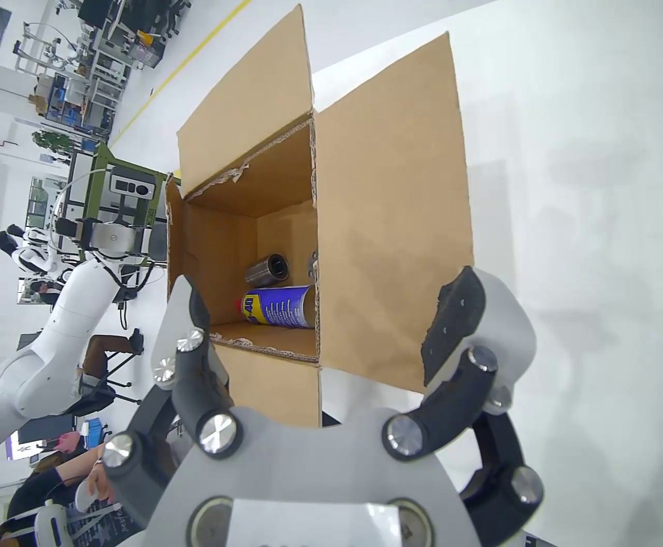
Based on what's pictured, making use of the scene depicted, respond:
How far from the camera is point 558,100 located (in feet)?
0.734

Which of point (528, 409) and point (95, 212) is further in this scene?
point (95, 212)

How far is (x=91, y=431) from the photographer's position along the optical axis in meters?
2.711

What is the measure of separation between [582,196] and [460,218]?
189 millimetres

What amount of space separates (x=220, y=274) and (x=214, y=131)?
0.820ft

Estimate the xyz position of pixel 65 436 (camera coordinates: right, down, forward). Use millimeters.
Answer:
(-2917, 1946, 2541)

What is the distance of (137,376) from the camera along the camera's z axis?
8.599ft

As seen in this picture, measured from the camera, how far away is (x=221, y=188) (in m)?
0.388

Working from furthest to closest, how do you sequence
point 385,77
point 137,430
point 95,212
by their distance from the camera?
point 95,212, point 385,77, point 137,430

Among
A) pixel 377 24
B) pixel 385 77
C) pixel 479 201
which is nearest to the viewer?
pixel 385 77

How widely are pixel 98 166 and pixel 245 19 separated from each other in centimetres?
186.5

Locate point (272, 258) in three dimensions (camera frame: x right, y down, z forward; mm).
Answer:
(-90, -14, 448)

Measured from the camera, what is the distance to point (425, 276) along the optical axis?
15.4cm

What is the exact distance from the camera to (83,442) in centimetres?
261.6

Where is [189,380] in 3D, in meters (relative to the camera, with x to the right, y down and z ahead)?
(-0.040, 0.035, 0.074)

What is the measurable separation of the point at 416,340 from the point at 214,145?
1.191ft

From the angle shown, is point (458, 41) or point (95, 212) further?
point (95, 212)

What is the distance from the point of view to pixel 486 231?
26.9 cm

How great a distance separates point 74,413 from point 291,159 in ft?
10.477

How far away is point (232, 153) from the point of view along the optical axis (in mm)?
318

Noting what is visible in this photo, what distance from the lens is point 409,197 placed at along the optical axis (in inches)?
6.38

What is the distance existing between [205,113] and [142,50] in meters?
4.700

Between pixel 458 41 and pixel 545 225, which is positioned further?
pixel 458 41
